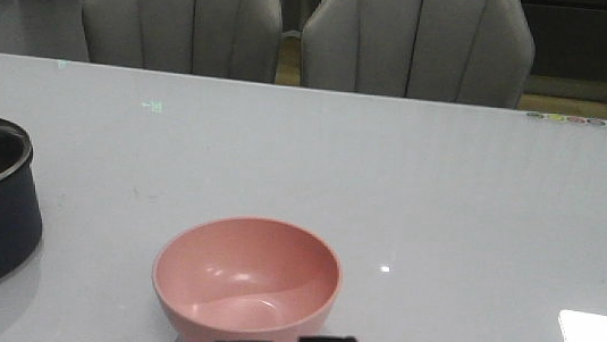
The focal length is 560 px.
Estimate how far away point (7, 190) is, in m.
0.435
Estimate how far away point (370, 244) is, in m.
0.533
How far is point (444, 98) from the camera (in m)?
1.250
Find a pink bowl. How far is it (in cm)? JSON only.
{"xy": [238, 278], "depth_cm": 45.0}
